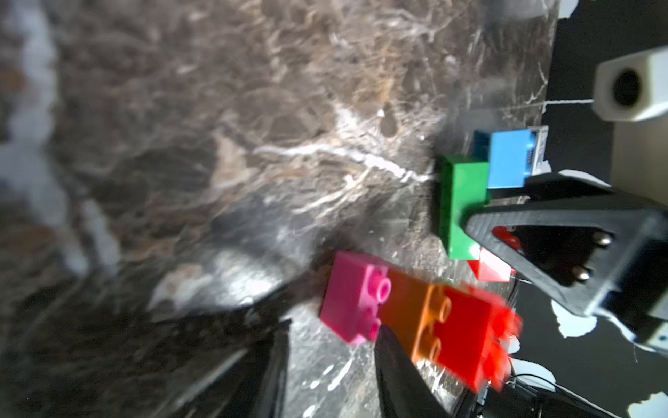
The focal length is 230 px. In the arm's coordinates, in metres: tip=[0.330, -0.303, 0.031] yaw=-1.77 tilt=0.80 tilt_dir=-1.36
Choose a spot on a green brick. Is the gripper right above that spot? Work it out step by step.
Green brick: pixel (464, 177)
Spot straight below the gripper: (307, 319)
Error right in the image ≈ 0.105 m
Error up in the image ≈ 0.055 m
Image right, in the arm's axes = (cos(yaw), sin(yaw)) = (cos(-1.77), sin(-1.77)) = (-0.198, -0.980)
Image up, in the arm's axes = (-sin(yaw), cos(yaw)) = (0.980, -0.198)
Move = error right · image right + error up · image up = 0.105 · (-0.198, -0.980) + 0.055 · (0.980, -0.198) = (0.033, -0.114) m
Goal = tip + move = (0.330, -0.303) + (0.033, -0.114) = (0.363, -0.417) m
Distance to move = √(0.033² + (-0.114)²) = 0.119 m
Lined up (within 0.02 m)? 0.119 ≥ 0.02, so no
